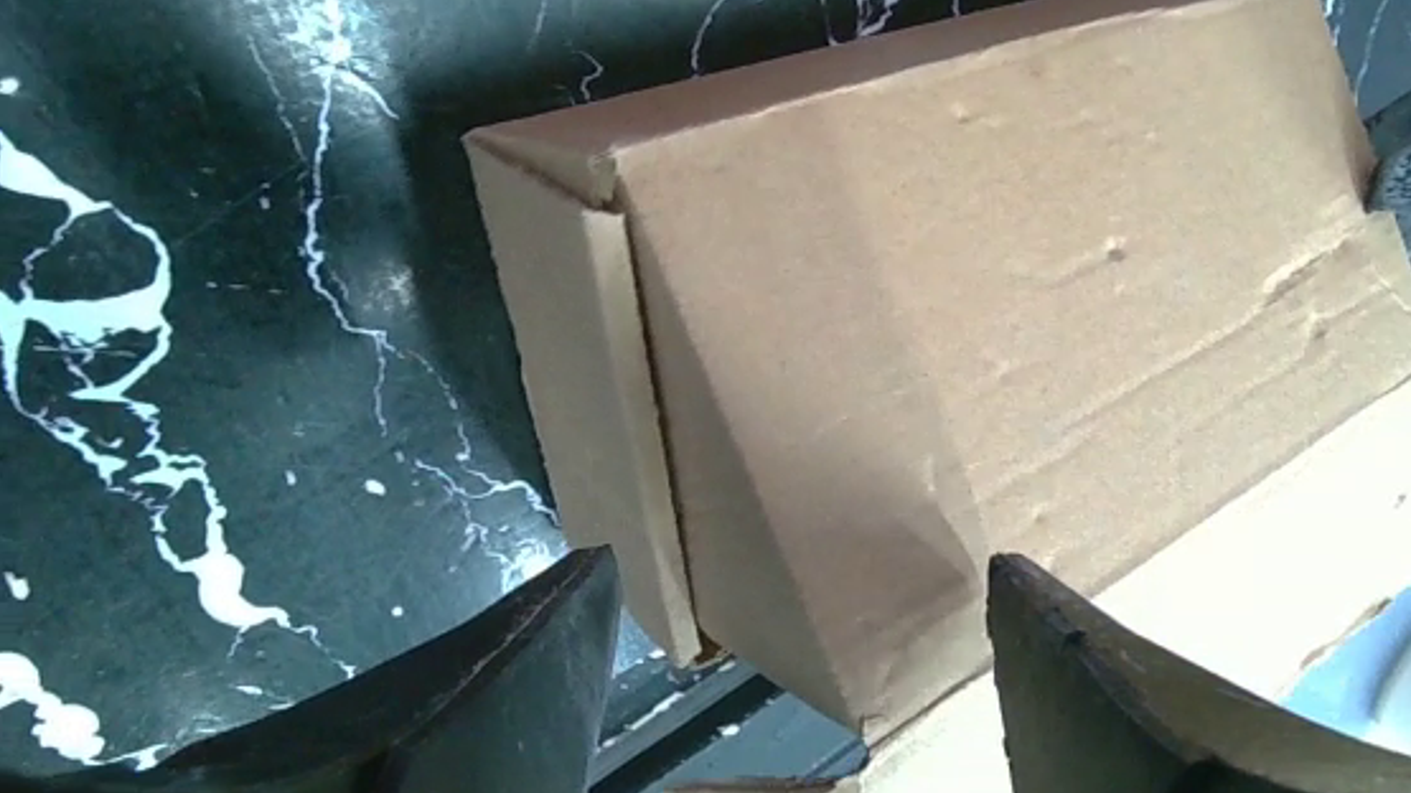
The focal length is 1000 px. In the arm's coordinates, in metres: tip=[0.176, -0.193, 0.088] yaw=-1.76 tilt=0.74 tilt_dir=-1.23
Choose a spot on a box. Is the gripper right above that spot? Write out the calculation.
Box: pixel (1036, 278)
Where the gripper would land: (797, 570)
Gap right in the image ≈ 0.056 m
Gap up in the image ≈ 0.032 m
Image right, in the arm's axes = (cos(yaw), sin(yaw)) = (cos(-1.76), sin(-1.76)) = (-0.188, -0.982)
Image up, in the arm's axes = (-sin(yaw), cos(yaw)) = (0.982, -0.188)
Move = gap right × image right + gap up × image up = 0.056 × (-0.188, -0.982) + 0.032 × (0.982, -0.188) = (0.021, -0.061) m
New position = tip + move = (0.176, -0.193) + (0.021, -0.061) = (0.197, -0.254) m
Distance to move = √(0.021² + (-0.061)²) = 0.065 m
Lined up (within 0.02 m)? 0.065 ≥ 0.02, so no
